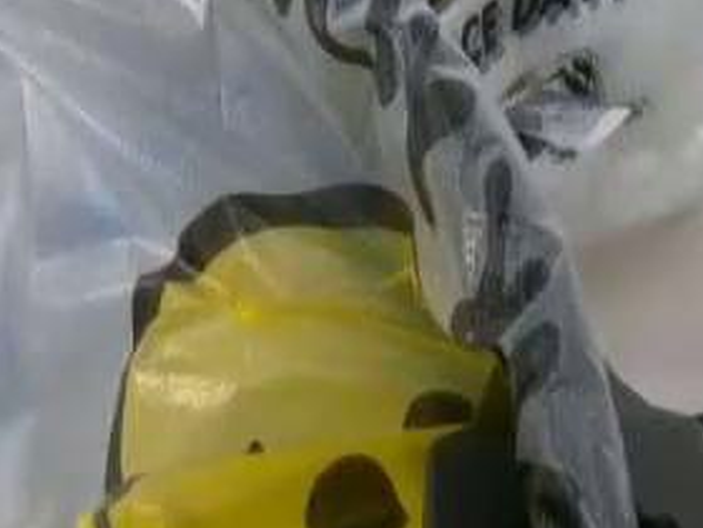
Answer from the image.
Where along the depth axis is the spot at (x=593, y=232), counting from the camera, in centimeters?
43.7
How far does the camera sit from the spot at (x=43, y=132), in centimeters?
15.7
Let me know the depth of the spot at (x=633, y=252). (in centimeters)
47.1
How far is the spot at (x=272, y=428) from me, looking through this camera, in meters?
0.133
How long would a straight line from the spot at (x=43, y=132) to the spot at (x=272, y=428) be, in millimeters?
61
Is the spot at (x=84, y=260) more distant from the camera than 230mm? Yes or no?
No
